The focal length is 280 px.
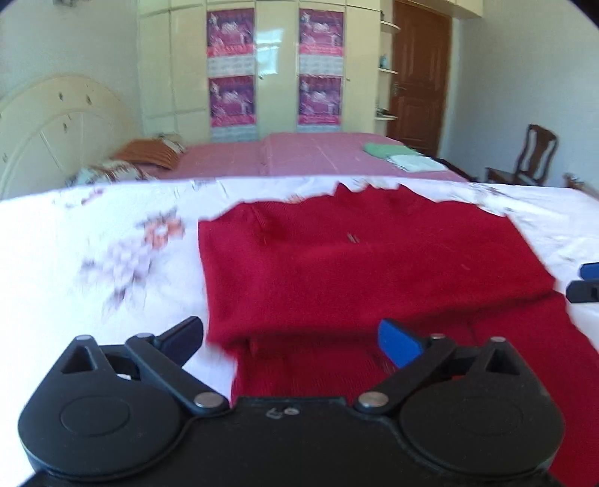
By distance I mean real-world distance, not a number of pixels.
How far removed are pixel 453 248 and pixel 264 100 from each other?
7.035ft

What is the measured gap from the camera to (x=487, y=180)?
1.953 m

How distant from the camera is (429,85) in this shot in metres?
2.432

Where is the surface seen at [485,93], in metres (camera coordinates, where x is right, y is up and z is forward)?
(1.982, 1.670, 2.017)

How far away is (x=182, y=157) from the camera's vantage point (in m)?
1.479

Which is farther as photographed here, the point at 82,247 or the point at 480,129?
the point at 480,129

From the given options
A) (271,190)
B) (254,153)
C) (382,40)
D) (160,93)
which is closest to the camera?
(271,190)

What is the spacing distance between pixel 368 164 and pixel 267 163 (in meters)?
0.469

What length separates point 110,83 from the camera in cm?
120.4

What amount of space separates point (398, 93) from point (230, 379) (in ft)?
10.255

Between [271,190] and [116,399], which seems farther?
[271,190]

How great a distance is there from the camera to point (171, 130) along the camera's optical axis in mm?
1959

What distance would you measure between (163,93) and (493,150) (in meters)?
3.084

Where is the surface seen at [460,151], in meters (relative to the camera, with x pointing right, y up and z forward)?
(1.934, 1.201, 2.675)

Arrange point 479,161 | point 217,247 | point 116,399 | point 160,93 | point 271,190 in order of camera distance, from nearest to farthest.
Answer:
point 116,399 → point 217,247 → point 271,190 → point 160,93 → point 479,161

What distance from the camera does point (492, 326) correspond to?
0.177m

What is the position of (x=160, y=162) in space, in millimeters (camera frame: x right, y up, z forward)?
(-689, 474, 1270)

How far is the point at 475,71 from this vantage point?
203.7 centimetres

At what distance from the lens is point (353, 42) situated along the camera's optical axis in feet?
5.791

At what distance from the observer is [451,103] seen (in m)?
2.562

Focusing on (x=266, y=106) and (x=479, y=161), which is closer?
(x=266, y=106)

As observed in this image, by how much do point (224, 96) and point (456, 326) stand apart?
2.257 metres

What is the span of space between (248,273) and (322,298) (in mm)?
64
